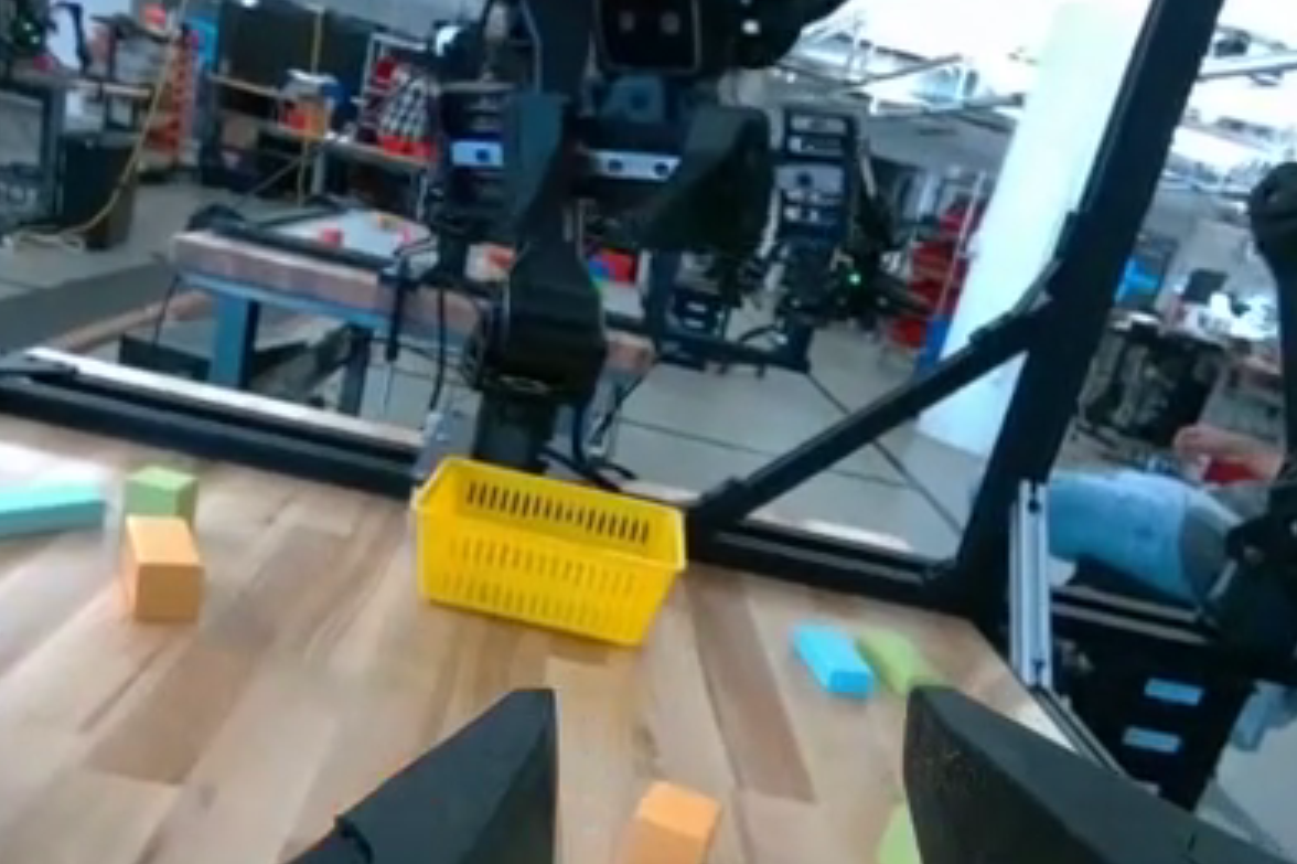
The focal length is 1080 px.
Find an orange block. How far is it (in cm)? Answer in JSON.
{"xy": [676, 822], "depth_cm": 40.3}
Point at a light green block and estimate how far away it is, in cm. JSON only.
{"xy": [160, 491], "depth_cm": 58.8}
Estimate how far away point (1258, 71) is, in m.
3.905
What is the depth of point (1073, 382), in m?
0.762
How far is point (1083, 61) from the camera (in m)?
3.530
